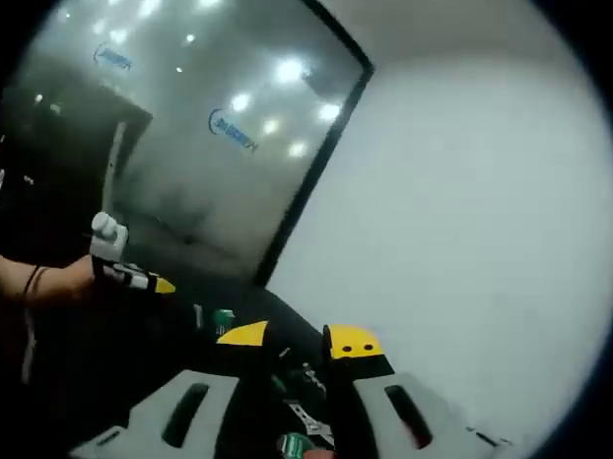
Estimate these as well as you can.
| the spot at (210, 208) depth from viewpoint | 75.3 centimetres. |
| the spot at (284, 196) camera depth | 95.7 centimetres. |
| camera range to the spot at (459, 161) | 53.8 centimetres. |
| camera proximity the spot at (208, 271) vs the spot at (293, 125) | The spot at (208, 271). |
